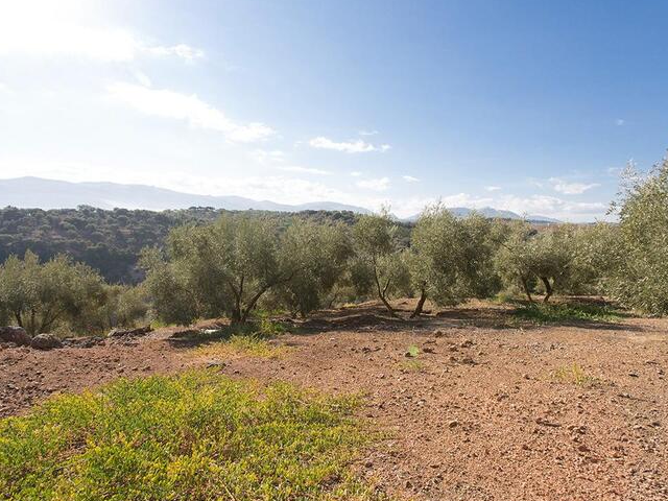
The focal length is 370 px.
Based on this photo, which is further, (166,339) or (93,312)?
(93,312)

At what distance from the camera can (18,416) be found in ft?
21.2

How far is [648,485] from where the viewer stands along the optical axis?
16.5ft

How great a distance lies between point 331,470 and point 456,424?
8.98ft

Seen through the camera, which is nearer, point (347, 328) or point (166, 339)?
point (166, 339)

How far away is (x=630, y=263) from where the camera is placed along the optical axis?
13.8 m

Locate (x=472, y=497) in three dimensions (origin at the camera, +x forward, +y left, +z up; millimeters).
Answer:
(4773, -1707, -3086)

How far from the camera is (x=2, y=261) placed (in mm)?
47216

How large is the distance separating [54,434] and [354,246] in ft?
62.2

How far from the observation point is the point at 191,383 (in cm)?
815

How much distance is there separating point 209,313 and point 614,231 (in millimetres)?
20954

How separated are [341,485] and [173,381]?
16.4 ft

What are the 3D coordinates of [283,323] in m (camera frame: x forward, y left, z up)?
(18.98, 2.64, -3.73)

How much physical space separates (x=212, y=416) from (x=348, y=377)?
4268 mm

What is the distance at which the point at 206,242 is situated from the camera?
1838cm

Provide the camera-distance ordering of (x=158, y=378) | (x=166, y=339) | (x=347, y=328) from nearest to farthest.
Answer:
(x=158, y=378)
(x=166, y=339)
(x=347, y=328)

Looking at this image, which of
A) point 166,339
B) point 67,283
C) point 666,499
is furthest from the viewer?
point 67,283

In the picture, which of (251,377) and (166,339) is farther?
(166,339)

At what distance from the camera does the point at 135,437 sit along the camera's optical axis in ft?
16.7

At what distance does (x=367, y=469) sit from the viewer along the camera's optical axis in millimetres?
5324

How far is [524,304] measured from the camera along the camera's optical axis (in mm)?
25548

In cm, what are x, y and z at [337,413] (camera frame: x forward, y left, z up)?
(708, -5, -310)

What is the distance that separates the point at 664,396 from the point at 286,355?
9.24 meters
